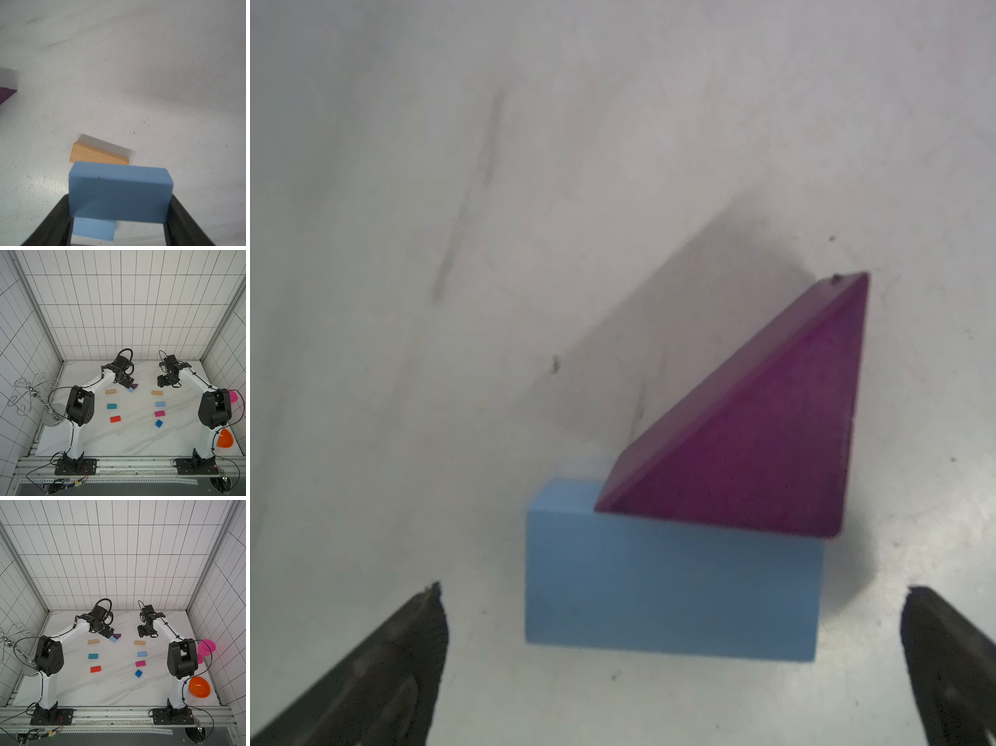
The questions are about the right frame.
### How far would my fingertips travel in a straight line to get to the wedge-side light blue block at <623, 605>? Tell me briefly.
Measured from the fingertips, the wedge-side light blue block at <623, 605> is 1.0 cm away.

